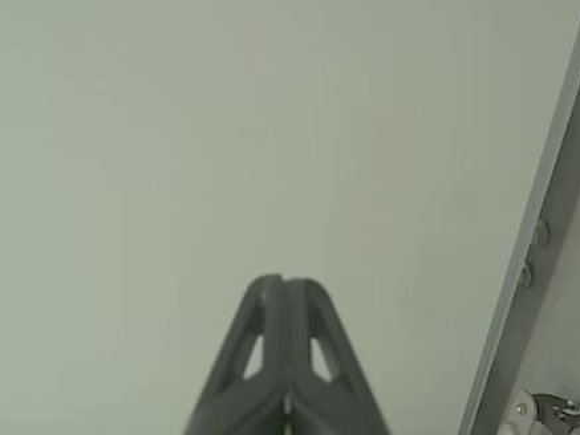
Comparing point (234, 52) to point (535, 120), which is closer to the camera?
point (234, 52)

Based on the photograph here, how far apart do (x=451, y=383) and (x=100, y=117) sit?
0.622 metres

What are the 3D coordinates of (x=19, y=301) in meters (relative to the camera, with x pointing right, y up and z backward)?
(-0.329, -0.103, -0.776)

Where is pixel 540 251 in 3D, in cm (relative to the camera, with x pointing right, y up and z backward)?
(34.8, -4.9, -92.1)

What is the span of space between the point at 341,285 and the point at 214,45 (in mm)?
345

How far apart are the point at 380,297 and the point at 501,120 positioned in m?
0.269

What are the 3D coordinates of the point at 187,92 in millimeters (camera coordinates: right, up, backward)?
(-107, 130, -685)

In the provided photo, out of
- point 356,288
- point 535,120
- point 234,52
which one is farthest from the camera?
point 356,288

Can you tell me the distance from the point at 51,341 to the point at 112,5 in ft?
1.397

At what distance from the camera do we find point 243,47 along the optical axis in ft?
2.203

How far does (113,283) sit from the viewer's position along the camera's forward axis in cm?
78.5

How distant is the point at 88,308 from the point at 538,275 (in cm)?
61.4

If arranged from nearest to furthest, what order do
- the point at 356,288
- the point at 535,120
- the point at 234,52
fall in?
the point at 234,52
the point at 535,120
the point at 356,288

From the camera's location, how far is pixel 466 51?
70.5 cm

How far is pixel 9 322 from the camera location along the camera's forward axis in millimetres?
787

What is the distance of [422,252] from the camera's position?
83.0 centimetres

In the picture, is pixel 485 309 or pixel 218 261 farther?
pixel 485 309

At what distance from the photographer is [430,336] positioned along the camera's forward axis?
2.963 ft

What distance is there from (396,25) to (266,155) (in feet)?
0.635

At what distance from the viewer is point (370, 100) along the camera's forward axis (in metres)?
0.718

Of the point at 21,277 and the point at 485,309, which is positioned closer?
the point at 21,277

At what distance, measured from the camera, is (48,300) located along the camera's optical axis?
2.563 feet

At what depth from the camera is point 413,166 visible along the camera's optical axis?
76.6 cm
